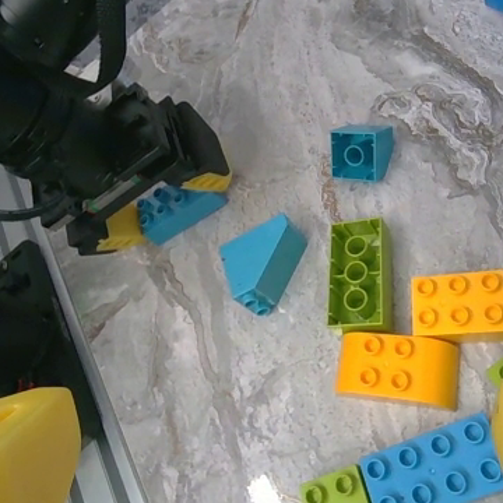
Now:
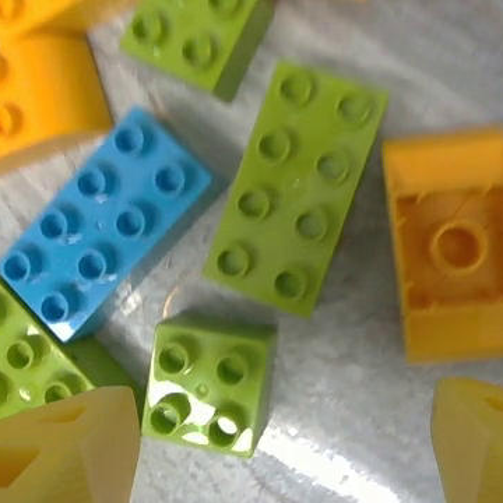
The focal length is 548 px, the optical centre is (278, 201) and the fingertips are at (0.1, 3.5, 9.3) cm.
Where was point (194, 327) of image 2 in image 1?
out of view
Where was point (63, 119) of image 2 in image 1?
[433, 395]
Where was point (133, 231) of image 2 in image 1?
[454, 488]
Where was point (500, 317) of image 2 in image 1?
out of view
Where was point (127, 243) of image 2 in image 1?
[447, 493]
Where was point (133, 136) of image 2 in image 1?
[476, 430]
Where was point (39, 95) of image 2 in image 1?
[425, 374]
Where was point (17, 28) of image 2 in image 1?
[428, 332]
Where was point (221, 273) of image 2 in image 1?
out of view
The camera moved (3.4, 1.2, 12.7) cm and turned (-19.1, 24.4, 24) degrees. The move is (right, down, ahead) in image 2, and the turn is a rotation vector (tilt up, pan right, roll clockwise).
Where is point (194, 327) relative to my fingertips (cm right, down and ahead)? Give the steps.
In image 1: out of view, so can't triangulate
Depth by eye ≈ 14.9 cm
Right of the camera = (x - centre x) · depth / focal length = (194 - 278) · 14.9 / 548 = -2.3 cm
Down from the camera = (y - centre y) · depth / focal length = (327 - 201) · 14.9 / 548 = 3.4 cm
Offset = (right, down, depth) - fingertips = (-2.3, 3.4, 14.9) - (0.1, 3.5, 9.3) = (-2.4, -0.1, 5.6) cm
Between the fingers? no
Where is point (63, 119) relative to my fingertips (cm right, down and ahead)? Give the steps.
In image 1: (433, 395)
Lens distortion: small
Corrected for the turn = (433, 395) rotated by (19.1, -24.4, -24) degrees = (221, 178)
Shift in x = 221 - 63 = 158 px
Pixels from centre = 221 - 278 = -57 px
Depth = (focal length · move right - pixels from centre · move ahead) / shift = (548 · 3.4 - (-57) · 12.7) / 158 = (1863.2 - (-723.9)) / 158 = 2587.1 / 158 = 16.4 cm
Right of the camera = (x - centre x) · depth / focal length = (63 - 278) · 16.4 / 548 = -6.4 cm
Down from the camera = (y - centre y) · depth / focal length = (119 - 201) · 16.4 / 548 = -2.5 cm
Offset = (right, down, depth) - fingertips = (-6.4, -2.5, 16.4) - (0.1, 3.5, 9.3) = (-6.5, -6.0, 7.1) cm
Between the fingers? no
